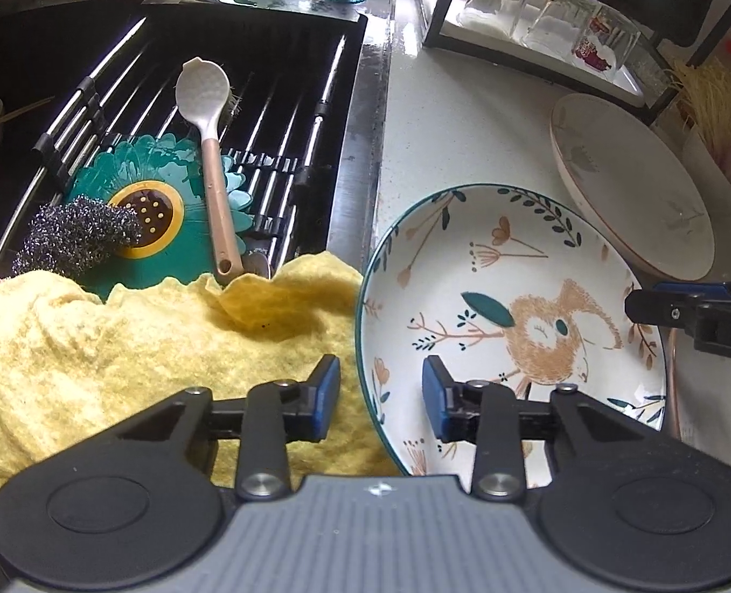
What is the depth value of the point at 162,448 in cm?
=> 6.8 cm
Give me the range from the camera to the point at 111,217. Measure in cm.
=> 23.4 cm
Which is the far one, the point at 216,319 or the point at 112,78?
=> the point at 112,78
